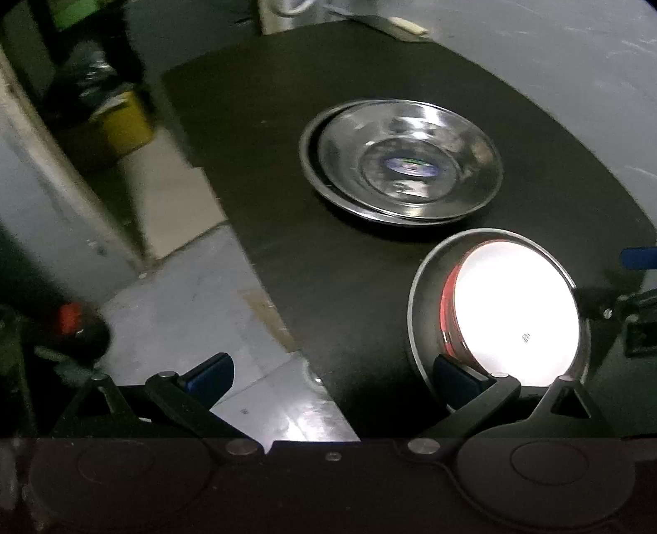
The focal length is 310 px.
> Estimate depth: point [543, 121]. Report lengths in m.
0.347 metres
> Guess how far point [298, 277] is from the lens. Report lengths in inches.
9.1 inches
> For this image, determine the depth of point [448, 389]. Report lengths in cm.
12.1 centimetres
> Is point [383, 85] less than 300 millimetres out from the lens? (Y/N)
N
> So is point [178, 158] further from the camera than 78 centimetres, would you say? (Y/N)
Y
